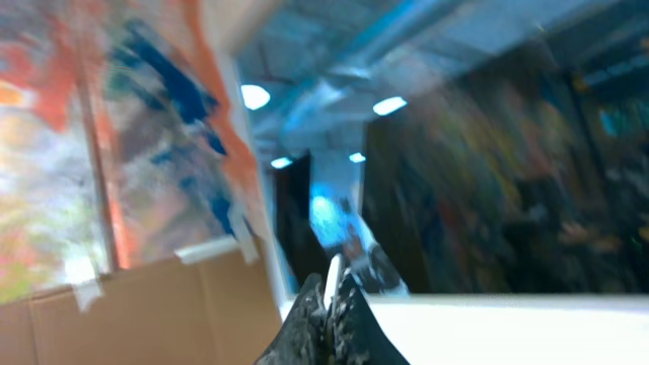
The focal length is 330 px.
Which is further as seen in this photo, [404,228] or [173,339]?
[173,339]

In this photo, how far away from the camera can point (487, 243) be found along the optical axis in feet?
2.233

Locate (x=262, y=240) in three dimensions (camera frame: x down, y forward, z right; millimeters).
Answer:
(199, 1095, -198)

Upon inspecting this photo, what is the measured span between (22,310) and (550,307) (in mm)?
1049

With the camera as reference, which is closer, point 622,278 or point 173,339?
point 622,278

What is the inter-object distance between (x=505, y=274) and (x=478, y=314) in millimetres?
101

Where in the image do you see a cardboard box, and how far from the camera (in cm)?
[152,303], 86.3 cm

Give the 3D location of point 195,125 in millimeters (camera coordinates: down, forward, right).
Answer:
(-181, 1063, -410)

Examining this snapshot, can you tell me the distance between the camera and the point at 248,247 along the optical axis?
3.484 feet

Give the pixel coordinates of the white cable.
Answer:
(333, 272)

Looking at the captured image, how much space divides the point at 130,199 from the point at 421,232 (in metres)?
0.774

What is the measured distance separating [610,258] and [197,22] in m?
1.347

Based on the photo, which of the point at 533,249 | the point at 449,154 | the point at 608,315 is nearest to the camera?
the point at 608,315

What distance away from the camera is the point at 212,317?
944 mm

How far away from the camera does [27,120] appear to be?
0.824 metres

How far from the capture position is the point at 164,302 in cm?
87.9

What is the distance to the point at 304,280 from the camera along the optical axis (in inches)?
42.00

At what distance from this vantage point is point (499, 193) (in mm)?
683

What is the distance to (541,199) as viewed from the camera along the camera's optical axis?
640 mm
